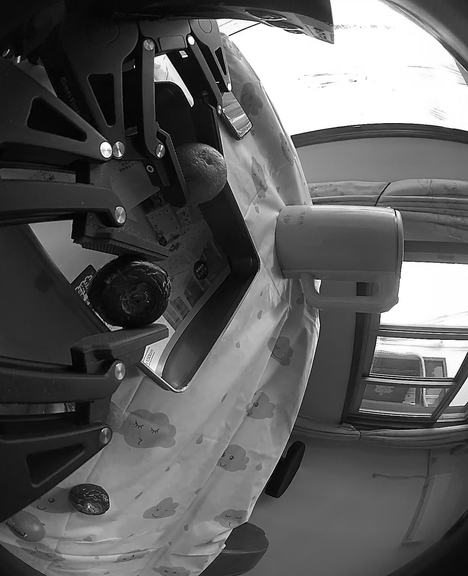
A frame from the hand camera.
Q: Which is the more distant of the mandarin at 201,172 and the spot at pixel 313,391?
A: When the mandarin at 201,172 and the spot at pixel 313,391 are compared by camera distance, the farther is the spot at pixel 313,391.
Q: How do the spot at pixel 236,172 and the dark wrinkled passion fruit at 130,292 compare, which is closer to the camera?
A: Of the dark wrinkled passion fruit at 130,292 and the spot at pixel 236,172, the one nearer the lens is the dark wrinkled passion fruit at 130,292.
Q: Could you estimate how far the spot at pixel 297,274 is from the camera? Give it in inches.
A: Seen from the camera, the spot at pixel 297,274 lies at a depth of 14.4 inches.
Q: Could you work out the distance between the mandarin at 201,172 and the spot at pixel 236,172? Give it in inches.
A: Measured in 3D, the distance from the mandarin at 201,172 to the spot at pixel 236,172 is 6.3 inches.
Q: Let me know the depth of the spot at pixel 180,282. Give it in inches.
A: The spot at pixel 180,282 is at a depth of 7.7 inches.
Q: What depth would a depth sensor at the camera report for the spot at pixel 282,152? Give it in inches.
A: From the lens, the spot at pixel 282,152 is about 13.1 inches away.
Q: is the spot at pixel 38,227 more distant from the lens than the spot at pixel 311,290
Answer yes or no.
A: no
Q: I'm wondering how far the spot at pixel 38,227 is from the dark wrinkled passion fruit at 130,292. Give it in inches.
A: The real-world distance between the dark wrinkled passion fruit at 130,292 and the spot at pixel 38,227 is approximately 3.3 inches.
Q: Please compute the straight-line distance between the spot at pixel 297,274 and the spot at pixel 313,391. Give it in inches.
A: The direct distance between the spot at pixel 297,274 and the spot at pixel 313,391 works out to 66.3 inches.
